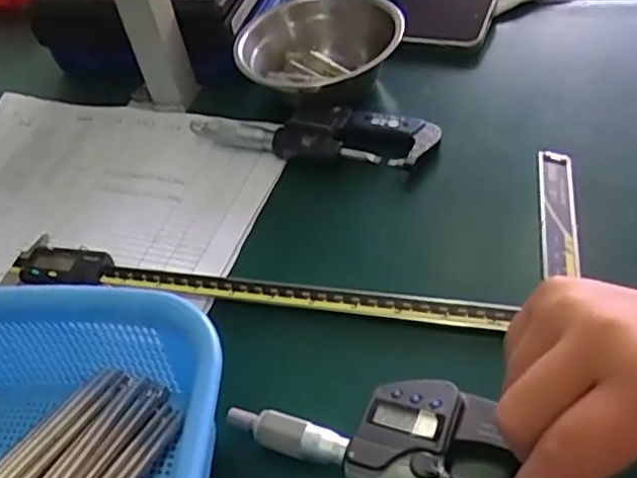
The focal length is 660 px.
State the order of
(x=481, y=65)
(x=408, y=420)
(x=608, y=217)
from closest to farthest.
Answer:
(x=408, y=420) → (x=608, y=217) → (x=481, y=65)

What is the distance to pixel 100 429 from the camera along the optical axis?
344 mm

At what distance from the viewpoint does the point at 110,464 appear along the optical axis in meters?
0.337

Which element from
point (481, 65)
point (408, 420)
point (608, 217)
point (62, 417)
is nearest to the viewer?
point (408, 420)

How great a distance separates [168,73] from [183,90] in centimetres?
2.2

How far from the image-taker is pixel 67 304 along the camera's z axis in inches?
12.99

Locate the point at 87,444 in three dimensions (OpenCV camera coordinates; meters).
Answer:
(-0.123, 0.109, 0.341)

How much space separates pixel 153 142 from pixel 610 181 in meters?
0.334

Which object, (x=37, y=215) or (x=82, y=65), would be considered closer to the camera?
(x=37, y=215)

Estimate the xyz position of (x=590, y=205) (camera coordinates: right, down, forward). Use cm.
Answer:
(18.2, -2.3, 45.0)

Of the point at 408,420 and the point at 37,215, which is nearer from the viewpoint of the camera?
the point at 408,420

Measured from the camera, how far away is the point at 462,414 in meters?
0.319

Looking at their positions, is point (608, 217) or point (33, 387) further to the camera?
point (608, 217)

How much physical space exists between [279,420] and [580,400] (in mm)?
158

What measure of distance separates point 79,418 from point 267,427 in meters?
0.105

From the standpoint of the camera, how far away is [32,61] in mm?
767

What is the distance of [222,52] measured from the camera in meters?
0.525

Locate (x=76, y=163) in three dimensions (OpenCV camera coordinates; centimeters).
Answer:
(-19.3, -6.0, 51.5)

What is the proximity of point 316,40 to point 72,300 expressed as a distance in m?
0.305

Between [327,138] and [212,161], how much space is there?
0.304 ft

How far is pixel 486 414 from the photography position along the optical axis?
1.054ft

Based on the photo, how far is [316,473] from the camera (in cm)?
32.5

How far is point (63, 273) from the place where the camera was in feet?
1.369
